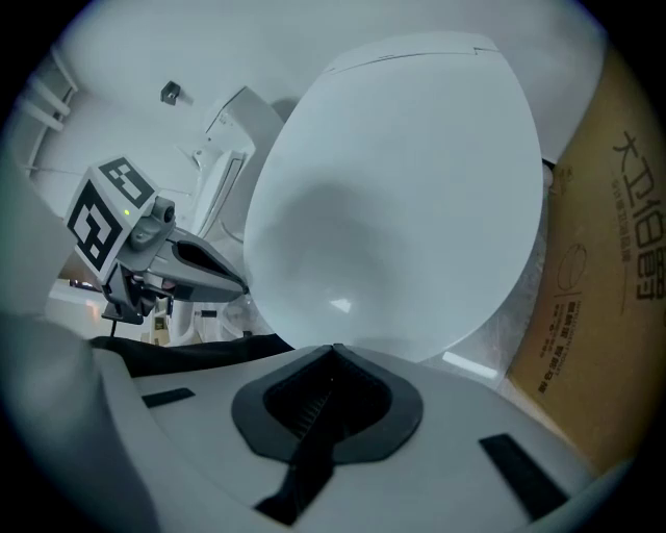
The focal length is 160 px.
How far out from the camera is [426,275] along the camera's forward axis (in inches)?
3.81

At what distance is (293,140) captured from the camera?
7.80 inches

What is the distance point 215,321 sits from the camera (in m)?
0.97

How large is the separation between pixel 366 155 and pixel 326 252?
0.357 ft

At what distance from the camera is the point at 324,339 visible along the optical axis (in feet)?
0.44

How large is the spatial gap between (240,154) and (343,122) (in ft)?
2.20

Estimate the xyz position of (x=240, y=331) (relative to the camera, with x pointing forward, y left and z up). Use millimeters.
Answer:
(909, 607, -411)

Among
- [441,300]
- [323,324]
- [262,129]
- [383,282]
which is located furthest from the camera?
[262,129]

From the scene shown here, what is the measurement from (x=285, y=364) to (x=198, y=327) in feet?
5.86

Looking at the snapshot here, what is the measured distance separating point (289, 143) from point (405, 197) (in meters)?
0.21

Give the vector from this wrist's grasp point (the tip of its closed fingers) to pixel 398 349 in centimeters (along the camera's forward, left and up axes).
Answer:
(0.9, -6.0, -1.2)

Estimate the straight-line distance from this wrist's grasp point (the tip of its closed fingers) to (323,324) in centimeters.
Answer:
3.0

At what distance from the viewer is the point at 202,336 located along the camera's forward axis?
1.16 meters

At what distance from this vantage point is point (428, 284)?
0.312 ft

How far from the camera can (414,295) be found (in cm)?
9.9

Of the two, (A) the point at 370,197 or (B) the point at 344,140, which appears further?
(B) the point at 344,140

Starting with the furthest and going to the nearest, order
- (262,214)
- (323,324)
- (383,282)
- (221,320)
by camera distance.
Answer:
(221,320), (262,214), (323,324), (383,282)

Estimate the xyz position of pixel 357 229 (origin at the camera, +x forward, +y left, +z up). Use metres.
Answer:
(0.129, -0.020, 0.033)

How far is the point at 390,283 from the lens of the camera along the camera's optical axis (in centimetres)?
10.9

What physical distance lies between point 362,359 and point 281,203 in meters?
0.19

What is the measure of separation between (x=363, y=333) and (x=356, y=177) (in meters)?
0.14

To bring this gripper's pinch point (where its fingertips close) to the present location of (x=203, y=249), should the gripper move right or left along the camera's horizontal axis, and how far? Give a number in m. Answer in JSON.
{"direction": "left", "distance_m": 0.145}

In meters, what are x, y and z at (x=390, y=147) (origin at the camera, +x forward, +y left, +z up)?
(0.128, -0.057, 0.121)

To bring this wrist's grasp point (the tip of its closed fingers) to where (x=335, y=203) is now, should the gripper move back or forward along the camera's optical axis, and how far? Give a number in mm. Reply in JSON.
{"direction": "forward", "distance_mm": 38}

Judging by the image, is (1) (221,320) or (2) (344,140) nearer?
(2) (344,140)

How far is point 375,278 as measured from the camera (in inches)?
4.60

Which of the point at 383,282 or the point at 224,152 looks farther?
the point at 224,152
